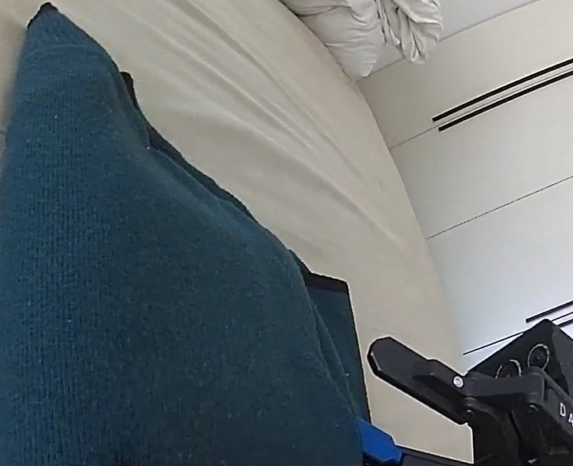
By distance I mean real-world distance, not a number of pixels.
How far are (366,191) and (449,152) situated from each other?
1.287m

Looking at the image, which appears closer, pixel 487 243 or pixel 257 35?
pixel 257 35

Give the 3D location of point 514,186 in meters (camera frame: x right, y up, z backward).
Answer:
(0.858, 0.218, -1.643)

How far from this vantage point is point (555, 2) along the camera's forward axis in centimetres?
180.0

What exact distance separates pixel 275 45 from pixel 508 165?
4.268 ft

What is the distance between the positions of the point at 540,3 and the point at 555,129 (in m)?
0.763

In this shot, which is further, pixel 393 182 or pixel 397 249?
pixel 393 182

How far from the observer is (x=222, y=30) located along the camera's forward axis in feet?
1.704

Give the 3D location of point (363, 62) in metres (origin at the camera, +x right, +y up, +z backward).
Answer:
(0.215, 0.475, -1.227)

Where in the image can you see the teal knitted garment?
[163,359]

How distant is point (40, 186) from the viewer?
145 millimetres

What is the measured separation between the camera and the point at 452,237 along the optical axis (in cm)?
171.1

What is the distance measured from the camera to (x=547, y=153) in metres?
1.608

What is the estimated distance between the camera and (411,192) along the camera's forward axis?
6.188ft

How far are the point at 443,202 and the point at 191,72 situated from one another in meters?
1.572

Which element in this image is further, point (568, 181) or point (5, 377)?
point (568, 181)

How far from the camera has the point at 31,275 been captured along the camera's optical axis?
0.424ft

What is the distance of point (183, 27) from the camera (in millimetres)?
423
